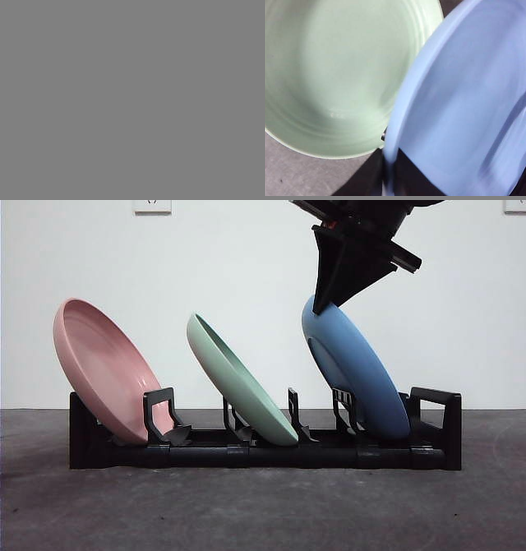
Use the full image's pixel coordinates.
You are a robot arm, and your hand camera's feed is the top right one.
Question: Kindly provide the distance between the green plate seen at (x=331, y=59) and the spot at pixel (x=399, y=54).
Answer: 0.073 metres

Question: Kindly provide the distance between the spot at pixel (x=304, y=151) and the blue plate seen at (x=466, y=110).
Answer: 0.143 metres

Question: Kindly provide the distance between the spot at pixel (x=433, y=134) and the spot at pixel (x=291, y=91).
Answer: 0.132 metres

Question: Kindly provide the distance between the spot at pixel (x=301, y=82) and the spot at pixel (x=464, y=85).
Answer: 0.144 metres

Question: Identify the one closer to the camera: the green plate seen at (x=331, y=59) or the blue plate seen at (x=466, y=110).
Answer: the blue plate

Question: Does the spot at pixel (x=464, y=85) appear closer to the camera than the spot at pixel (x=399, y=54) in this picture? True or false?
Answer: true

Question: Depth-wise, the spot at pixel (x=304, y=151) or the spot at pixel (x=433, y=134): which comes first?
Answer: the spot at pixel (x=433, y=134)

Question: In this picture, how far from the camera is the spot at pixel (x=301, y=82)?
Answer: 0.213 metres

